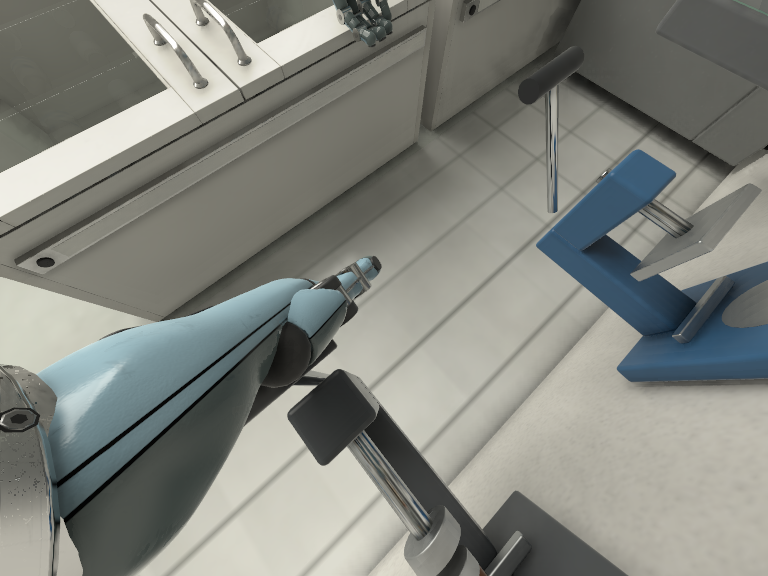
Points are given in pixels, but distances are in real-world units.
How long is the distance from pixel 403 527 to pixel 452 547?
1.338 ft

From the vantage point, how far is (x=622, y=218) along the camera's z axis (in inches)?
11.02

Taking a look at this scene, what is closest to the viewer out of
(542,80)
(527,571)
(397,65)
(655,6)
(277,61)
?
(527,571)

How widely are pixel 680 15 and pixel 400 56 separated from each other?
15.90 inches

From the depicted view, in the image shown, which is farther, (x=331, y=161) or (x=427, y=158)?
(x=427, y=158)

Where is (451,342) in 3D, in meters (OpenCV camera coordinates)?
(0.145, 0.117, 0.598)

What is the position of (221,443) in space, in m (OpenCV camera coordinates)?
(-0.036, 0.035, 0.062)

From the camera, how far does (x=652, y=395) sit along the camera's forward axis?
310 mm

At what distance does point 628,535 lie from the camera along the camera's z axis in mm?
212

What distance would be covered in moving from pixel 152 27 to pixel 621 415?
2.556ft

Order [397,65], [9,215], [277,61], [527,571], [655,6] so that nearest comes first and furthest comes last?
[527,571], [9,215], [277,61], [397,65], [655,6]

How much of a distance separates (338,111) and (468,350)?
547 millimetres

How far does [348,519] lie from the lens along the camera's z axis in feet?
1.618

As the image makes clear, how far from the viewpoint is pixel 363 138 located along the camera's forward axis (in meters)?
0.640

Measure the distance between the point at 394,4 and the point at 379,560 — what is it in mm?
936

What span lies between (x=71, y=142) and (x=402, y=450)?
56.1cm

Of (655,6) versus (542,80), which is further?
(655,6)

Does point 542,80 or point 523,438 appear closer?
point 542,80

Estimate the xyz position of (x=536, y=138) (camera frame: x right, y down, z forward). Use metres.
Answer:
(0.433, -0.425, 0.792)

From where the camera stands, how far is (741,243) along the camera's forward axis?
42.3 cm

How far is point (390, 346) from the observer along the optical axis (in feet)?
1.954

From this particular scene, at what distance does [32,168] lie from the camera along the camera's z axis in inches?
13.82

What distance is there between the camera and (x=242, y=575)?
0.468 meters
